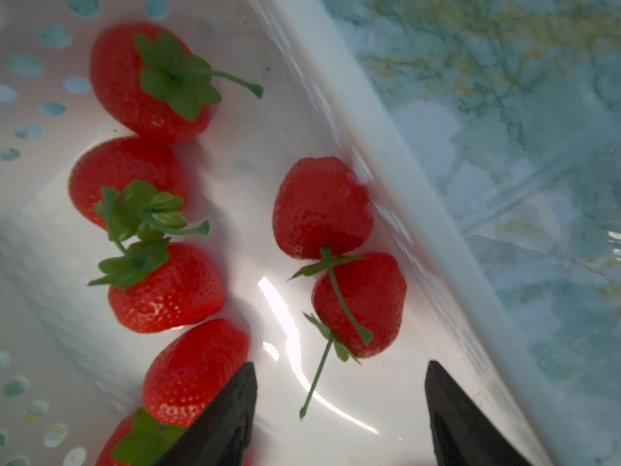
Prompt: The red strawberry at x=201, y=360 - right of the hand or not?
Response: No.

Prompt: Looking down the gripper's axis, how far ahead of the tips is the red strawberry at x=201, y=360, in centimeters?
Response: 1.7 cm.

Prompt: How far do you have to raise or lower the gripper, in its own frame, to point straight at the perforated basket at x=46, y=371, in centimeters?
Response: Down by 4.4 cm.

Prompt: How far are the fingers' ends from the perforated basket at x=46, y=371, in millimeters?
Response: 170 mm.

